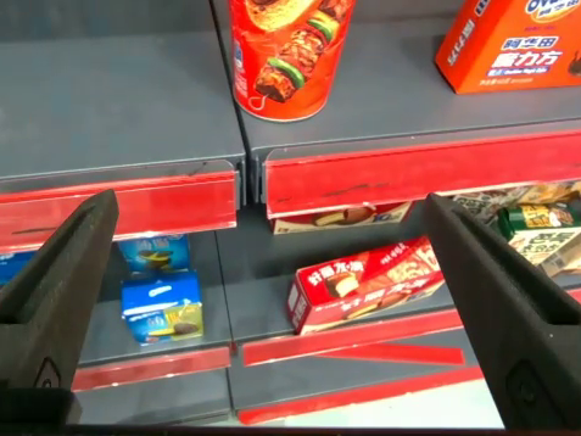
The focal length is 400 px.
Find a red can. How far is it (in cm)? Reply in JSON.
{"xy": [290, 29], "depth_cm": 21.0}
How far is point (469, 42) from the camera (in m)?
0.262
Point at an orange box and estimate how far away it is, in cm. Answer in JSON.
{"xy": [523, 42], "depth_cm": 25.1}
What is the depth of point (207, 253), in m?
0.668
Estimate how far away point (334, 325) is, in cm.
60.5
